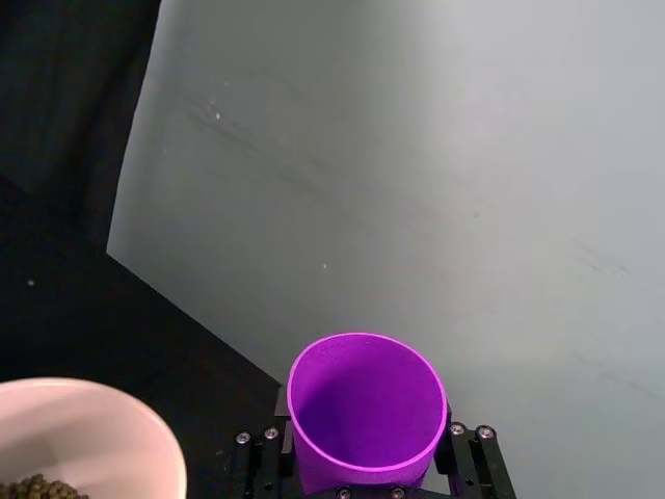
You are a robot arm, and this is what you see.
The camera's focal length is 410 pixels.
Q1. Who is nearer to the camera, the cup at pixel (364, 411) or the spot at (639, 69)?
A1. cup at pixel (364, 411)

Q2. Say how far the spot at (612, 464) is from the cup at pixel (364, 411). (in centimeters)
A2. 67.6

Q3. I need to know if the spot at (458, 214) is closer than 110 centimetres to the camera. Answer yes or no.
A3. Yes.

Q4. Please give distance of the spot at (23, 153) from the bowl at pixel (95, 438). (in centimeters)
A4. 71.1

Q5. I'd like to know the distance between the spot at (555, 387) and the spot at (458, 214). (in centimeters)
A5. 31.1

Q6. Is the spot at (23, 153) less than 100 centimetres out from the lens? Answer yes or no.
A6. Yes.

Q7. how far away is the bowl at pixel (95, 438) from the camera in this shot
(in centimeters)
A7. 25.0

